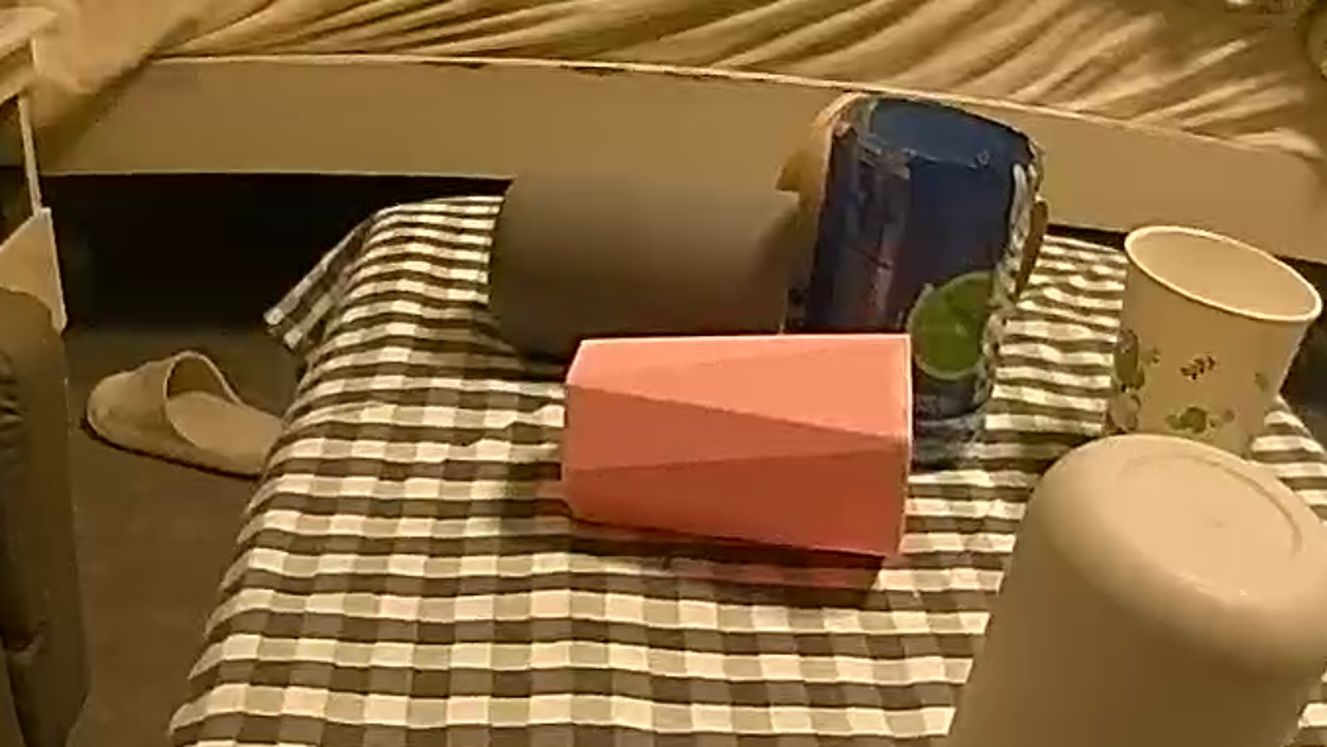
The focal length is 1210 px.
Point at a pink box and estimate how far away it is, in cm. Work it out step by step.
Pixel: (750, 441)
Edges: (565, 430), (909, 448)
Apparent span = sqrt((909 - 565)**2 + (448 - 430)**2) = 344 px
Real span ~ 9.4 cm
Depth = focal length * real span / apparent span = 1210 * 9.4 / 344 = 33.1 cm
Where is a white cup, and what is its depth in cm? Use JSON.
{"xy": [1208, 335], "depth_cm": 34.4}
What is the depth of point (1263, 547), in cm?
20.0
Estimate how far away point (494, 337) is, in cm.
44.5
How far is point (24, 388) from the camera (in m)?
0.62
